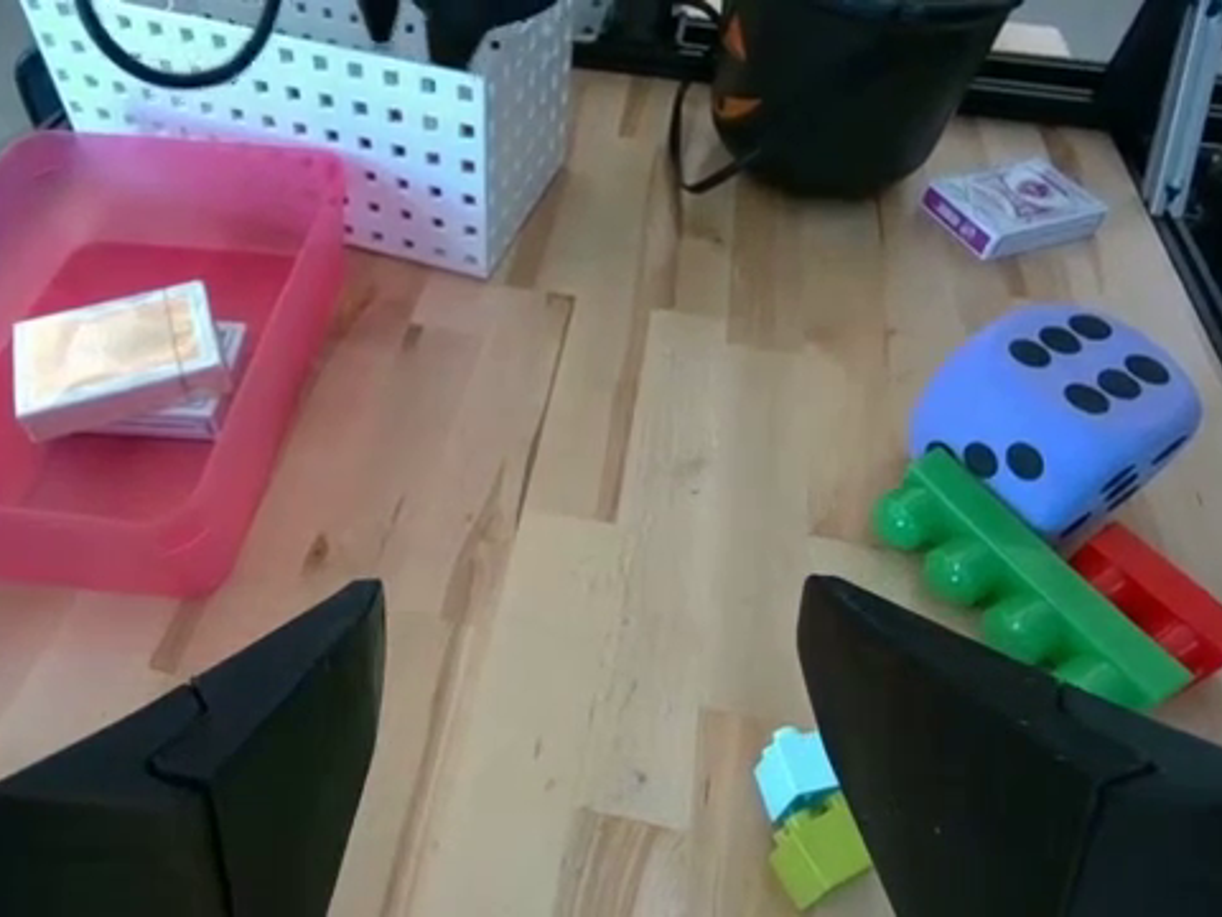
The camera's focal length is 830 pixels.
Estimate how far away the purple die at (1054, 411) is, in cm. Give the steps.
Actual size: about 9.2 cm
Opposite edges: (957, 351), (1154, 473)
Size in pixels = sqrt((1154 - 957)^2 + (473 - 351)^2) = 232 px
Distance from the camera = focal length * actual size / size in pixels = 830 * 9.2 / 232 = 32.9 cm
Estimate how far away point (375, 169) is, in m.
0.452
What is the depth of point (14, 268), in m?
0.457
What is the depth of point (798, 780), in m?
0.275
